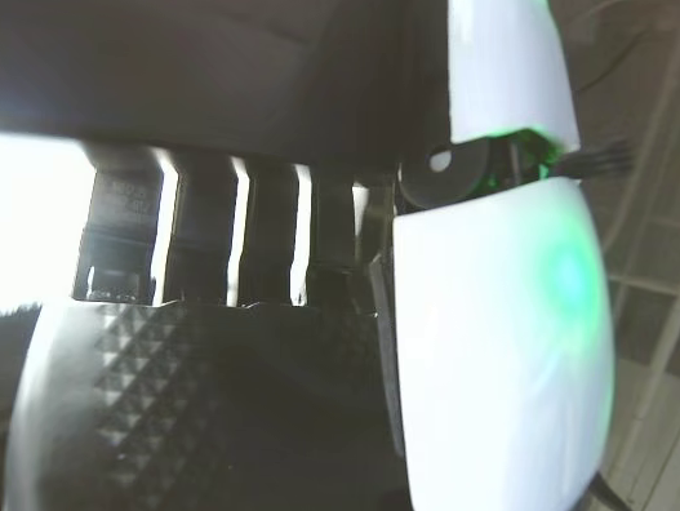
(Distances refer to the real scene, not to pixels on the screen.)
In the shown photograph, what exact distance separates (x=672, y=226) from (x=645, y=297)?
0.37 meters

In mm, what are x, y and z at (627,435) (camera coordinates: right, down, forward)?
(1634, 1019, 2280)

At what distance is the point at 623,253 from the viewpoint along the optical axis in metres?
2.08

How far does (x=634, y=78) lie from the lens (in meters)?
1.86

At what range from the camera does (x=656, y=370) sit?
207.4 cm

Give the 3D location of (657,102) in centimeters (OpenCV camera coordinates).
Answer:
(139.7, -67.6, 185.2)

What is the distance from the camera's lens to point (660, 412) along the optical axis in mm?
2151

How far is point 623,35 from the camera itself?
1802mm

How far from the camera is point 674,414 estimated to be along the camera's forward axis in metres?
2.11

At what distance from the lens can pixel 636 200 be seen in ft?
6.57

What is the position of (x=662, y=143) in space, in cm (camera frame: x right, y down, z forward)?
(145.9, -50.7, 189.4)

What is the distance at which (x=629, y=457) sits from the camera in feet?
7.61

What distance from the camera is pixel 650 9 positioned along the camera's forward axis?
172.1cm
